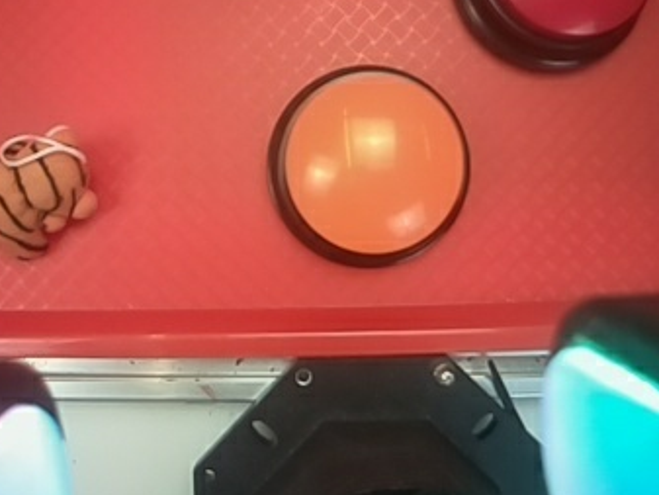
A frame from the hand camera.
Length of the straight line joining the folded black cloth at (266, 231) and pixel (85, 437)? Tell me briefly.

I don't see a folded black cloth.

